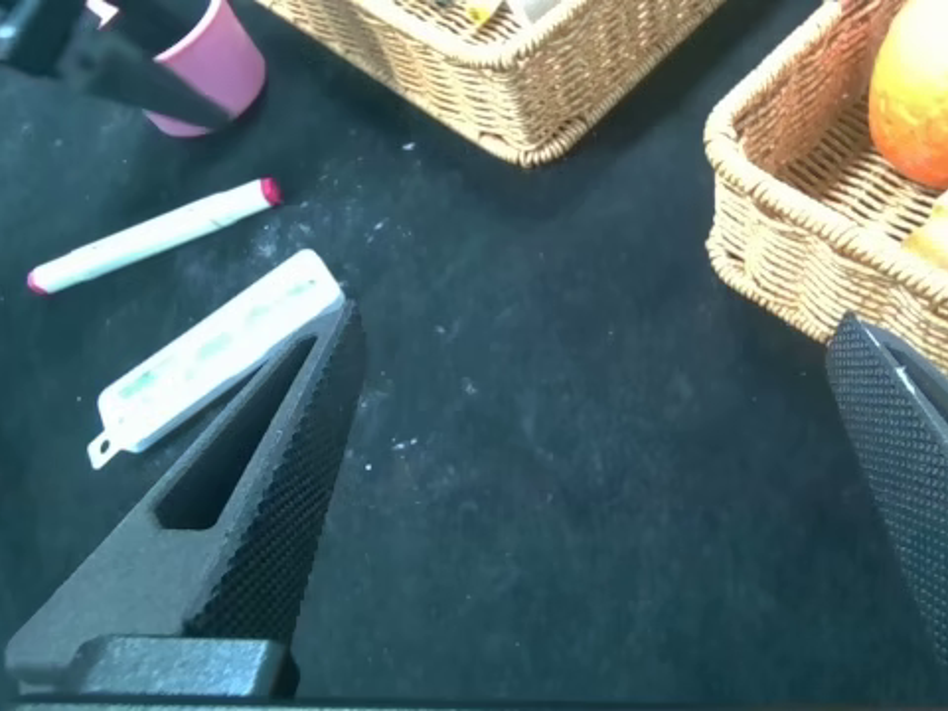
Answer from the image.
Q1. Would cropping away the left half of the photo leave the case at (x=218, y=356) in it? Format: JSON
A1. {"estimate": "no"}

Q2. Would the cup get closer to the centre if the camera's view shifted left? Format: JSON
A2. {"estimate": "yes"}

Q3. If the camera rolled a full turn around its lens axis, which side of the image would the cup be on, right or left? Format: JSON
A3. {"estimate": "left"}

